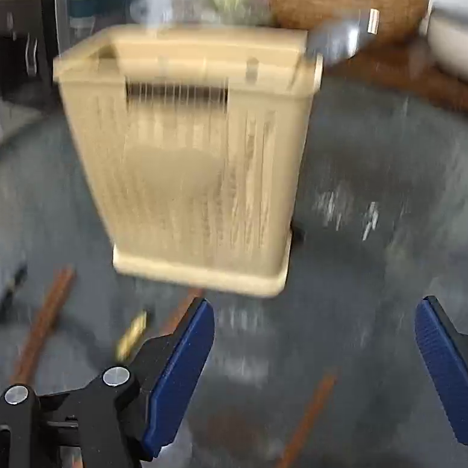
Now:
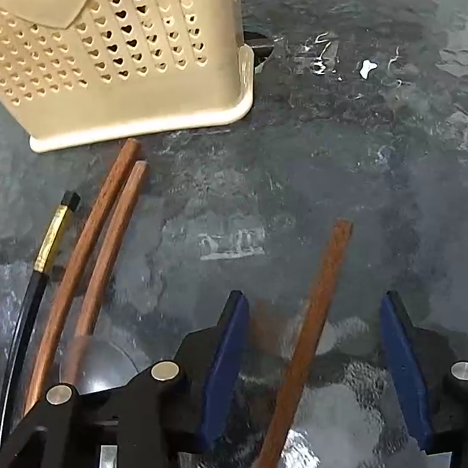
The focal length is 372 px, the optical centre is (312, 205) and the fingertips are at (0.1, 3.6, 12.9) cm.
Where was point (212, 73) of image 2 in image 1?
[267, 255]
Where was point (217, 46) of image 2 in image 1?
[275, 241]
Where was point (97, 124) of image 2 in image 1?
[174, 260]
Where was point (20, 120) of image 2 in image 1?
[111, 232]
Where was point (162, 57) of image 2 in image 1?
[237, 236]
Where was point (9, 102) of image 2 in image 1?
[111, 220]
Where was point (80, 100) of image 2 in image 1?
[167, 239]
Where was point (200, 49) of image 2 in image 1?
[263, 239]
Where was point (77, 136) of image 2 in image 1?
[154, 261]
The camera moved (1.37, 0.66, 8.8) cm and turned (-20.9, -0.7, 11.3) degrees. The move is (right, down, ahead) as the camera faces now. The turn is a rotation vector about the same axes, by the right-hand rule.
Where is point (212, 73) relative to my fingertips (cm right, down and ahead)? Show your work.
Match in image 1: (267, 255)
Lens distortion: too large to triangulate
Depth by eye ≈ 14.8 cm
Right of the camera ≈ -4.3 cm
Down from the camera ≈ -5.6 cm
From the fingertips = (right, down, depth) - fingertips = (-4.3, -5.6, 14.8) - (0.1, 3.6, 12.9) = (-4.4, -9.2, 1.9) cm
Would the fingertips close on that exact spot? no
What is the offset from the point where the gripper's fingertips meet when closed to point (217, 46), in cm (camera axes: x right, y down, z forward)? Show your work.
Match in image 1: (275, 241)
Lens distortion: too large to triangulate
Depth by eye ≈ 13.6 cm
Right of the camera ≈ -3.8 cm
Down from the camera ≈ -6.4 cm
From the fingertips = (right, down, depth) - fingertips = (-3.8, -6.4, 13.6) - (0.1, 3.6, 12.9) = (-3.9, -10.0, 0.7) cm
Would the fingertips close on that exact spot? no
